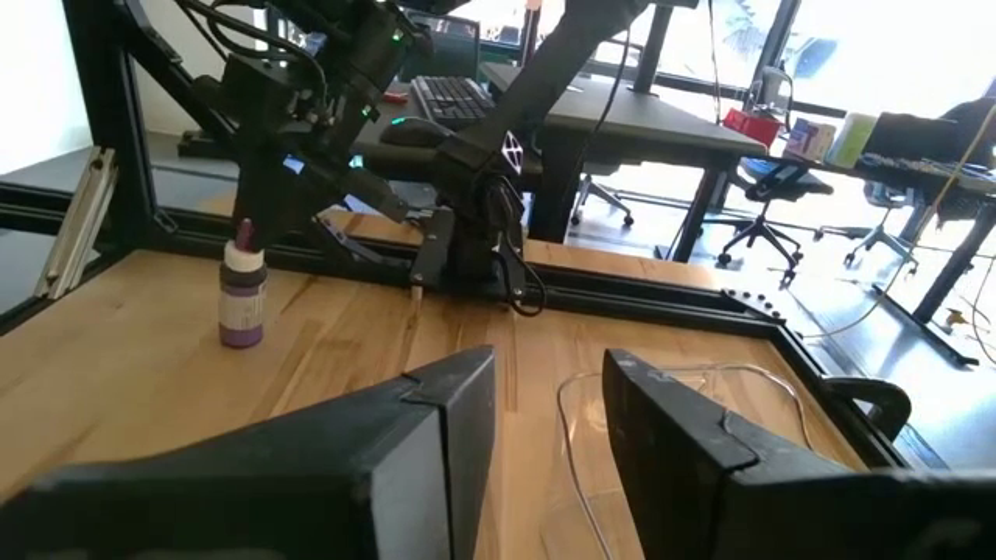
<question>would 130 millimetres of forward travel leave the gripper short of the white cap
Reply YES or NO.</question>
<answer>YES.</answer>
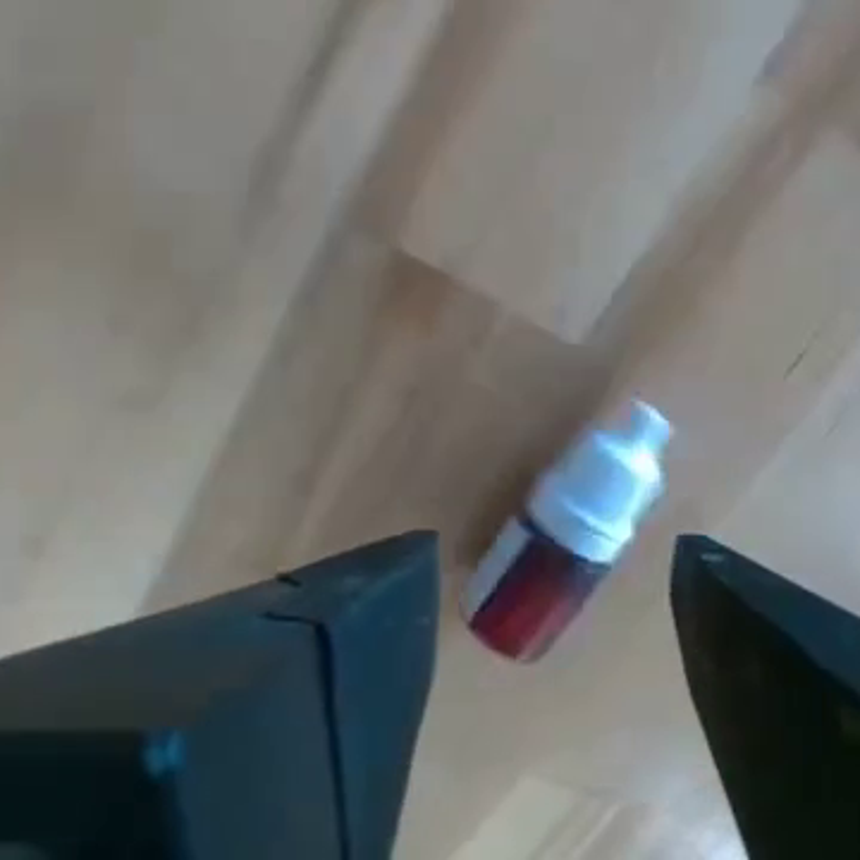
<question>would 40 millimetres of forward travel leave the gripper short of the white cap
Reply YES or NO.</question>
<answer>NO.</answer>
